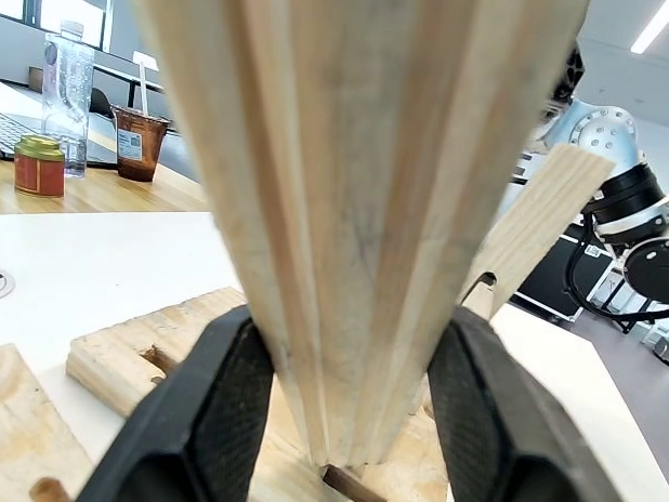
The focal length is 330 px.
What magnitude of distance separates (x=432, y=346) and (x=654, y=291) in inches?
14.85

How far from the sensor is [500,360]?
0.205 ft

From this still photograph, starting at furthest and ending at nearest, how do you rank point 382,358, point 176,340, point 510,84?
point 176,340 > point 382,358 > point 510,84

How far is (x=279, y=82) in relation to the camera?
0.042 metres

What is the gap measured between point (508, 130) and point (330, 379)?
0.064m

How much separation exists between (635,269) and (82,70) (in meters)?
0.786

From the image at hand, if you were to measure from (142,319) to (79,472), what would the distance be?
0.111 metres

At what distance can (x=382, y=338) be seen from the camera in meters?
0.070

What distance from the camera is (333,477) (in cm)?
16.4

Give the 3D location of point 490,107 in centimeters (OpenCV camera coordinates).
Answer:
(2.0, -1.8, 4.3)

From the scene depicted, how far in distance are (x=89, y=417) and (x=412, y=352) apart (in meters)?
0.211

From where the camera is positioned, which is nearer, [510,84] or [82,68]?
[510,84]

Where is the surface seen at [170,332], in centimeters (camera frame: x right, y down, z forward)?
(-11.6, 5.8, 23.2)

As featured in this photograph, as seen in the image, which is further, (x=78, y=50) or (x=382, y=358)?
(x=78, y=50)

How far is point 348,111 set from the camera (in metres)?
0.043

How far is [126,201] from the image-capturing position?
0.539 metres

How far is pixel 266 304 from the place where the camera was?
0.067 metres

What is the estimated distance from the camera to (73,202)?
47.3cm

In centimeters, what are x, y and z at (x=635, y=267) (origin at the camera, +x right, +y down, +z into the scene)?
(30.1, 1.7, 31.9)

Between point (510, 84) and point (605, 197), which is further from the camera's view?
point (605, 197)

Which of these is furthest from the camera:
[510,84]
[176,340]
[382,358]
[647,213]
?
[647,213]

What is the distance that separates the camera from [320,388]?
8.4 centimetres

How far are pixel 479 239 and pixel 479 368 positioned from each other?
0.025 meters
